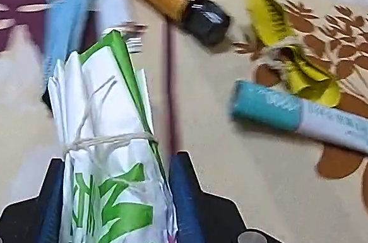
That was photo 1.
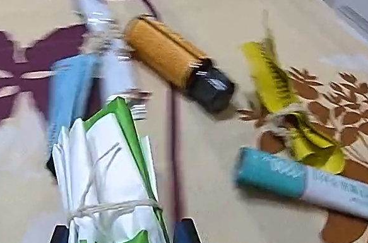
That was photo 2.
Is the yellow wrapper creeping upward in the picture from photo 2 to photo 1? yes
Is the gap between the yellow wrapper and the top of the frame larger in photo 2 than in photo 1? yes
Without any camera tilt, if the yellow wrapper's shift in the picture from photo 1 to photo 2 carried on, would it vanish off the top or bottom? bottom
